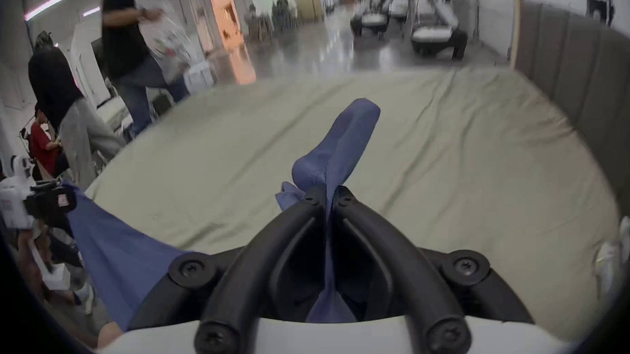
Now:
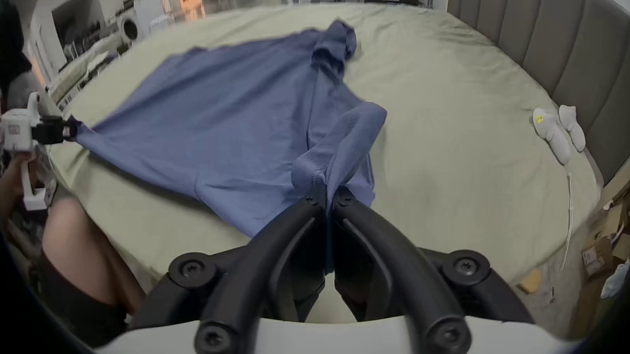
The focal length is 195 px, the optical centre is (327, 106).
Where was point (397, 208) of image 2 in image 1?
out of view
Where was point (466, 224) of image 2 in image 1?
out of view
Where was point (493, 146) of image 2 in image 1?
out of view
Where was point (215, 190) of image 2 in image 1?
out of view
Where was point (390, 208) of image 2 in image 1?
out of view
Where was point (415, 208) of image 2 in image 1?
out of view
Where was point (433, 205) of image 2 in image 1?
out of view
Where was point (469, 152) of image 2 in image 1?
out of view
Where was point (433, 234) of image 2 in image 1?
out of view
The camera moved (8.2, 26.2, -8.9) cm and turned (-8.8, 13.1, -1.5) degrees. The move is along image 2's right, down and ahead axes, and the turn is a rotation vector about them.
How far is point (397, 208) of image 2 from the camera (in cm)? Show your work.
In image 1: out of view, so can't triangulate
Estimated depth ≈ 17.2 cm
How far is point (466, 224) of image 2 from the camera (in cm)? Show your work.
In image 1: out of view, so can't triangulate
Estimated depth ≈ 14.6 cm
